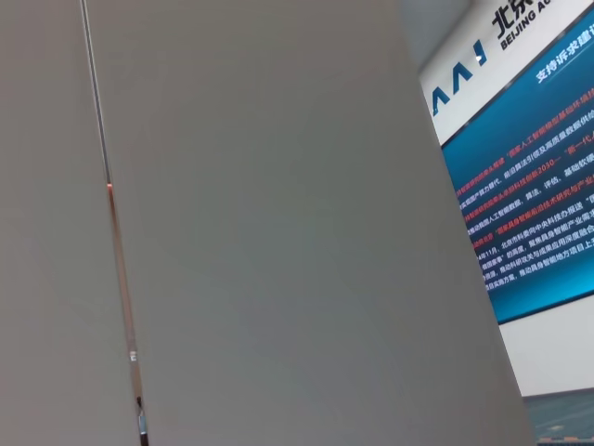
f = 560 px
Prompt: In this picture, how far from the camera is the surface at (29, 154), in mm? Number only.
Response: 509

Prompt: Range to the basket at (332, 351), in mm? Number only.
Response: basket not visible

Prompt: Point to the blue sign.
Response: (530, 166)

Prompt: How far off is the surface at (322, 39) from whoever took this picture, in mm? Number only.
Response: 698

